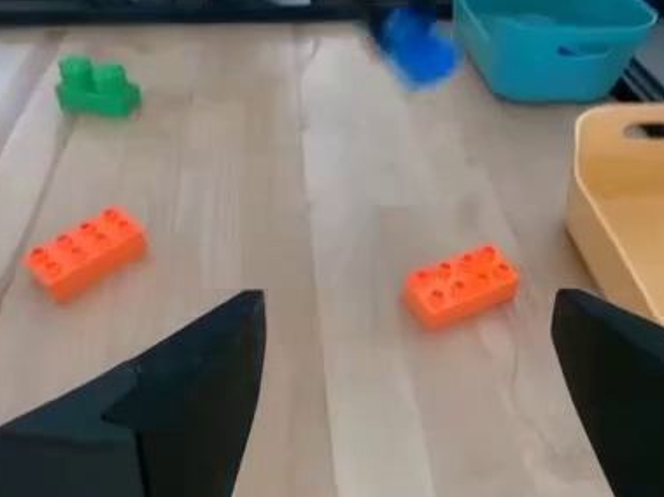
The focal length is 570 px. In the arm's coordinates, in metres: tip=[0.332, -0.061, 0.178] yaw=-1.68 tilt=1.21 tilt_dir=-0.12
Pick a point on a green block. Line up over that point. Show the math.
Green block: at (97, 91)
Where the gripper would land: below the picture
Gap right in the picture ≈ -0.218 m
Gap up in the picture ≈ 0.340 m
Picture right, in the arm's axes = (cos(yaw), sin(yaw)) = (cos(-1.68), sin(-1.68)) = (-0.109, -0.994)
Picture up, in the arm's axes = (-sin(yaw), cos(yaw)) = (0.994, -0.109)
Move = gap right × picture right + gap up × picture up = -0.218 × (-0.109, -0.994) + 0.340 × (0.994, -0.109) = (0.362, 0.180) m
Target = tip + move = (0.332, -0.061) + (0.362, 0.180) = (0.694, 0.119) m
Distance to move = √(0.362² + 0.180²) = 0.404 m
Already lined up (within 0.02 m)? 0.404 ≥ 0.02, so no
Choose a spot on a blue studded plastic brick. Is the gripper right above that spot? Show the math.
Blue studded plastic brick: at (419, 51)
Where the gripper would land: below the picture
Gap right in the picture ≈ 0.032 m
Gap up in the picture ≈ 0.269 m
Picture right, in the arm's axes = (cos(yaw), sin(yaw)) = (cos(-1.68), sin(-1.68)) = (-0.109, -0.994)
Picture up, in the arm's axes = (-sin(yaw), cos(yaw)) = (0.994, -0.109)
Move = gap right × picture right + gap up × picture up = 0.032 × (-0.109, -0.994) + 0.269 × (0.994, -0.109) = (0.264, -0.061) m
Target = tip + move = (0.332, -0.061) + (0.264, -0.061) = (0.596, -0.122) m
Distance to move = √(0.264² + (-0.061)²) = 0.271 m
Lined up (within 0.02 m)? 0.271 ≥ 0.02, so no
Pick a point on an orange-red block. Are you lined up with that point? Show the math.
Orange-red block: at (470, 282)
Where the gripper would land: below the picture
Gap right in the picture ≈ 0.061 m
Gap up in the picture ≈ 0.156 m
Picture right, in the arm's axes = (cos(yaw), sin(yaw)) = (cos(-1.68), sin(-1.68)) = (-0.109, -0.994)
Picture up, in the arm's axes = (-sin(yaw), cos(yaw)) = (0.994, -0.109)
Move = gap right × picture right + gap up × picture up = 0.061 × (-0.109, -0.994) + 0.156 × (0.994, -0.109) = (0.148, -0.078) m
Target = tip + move = (0.332, -0.061) + (0.148, -0.078) = (0.480, -0.139) m
Distance to move = √(0.148² + (-0.078)²) = 0.167 m
Lined up (within 0.02 m)? 0.167 ≥ 0.02, so no
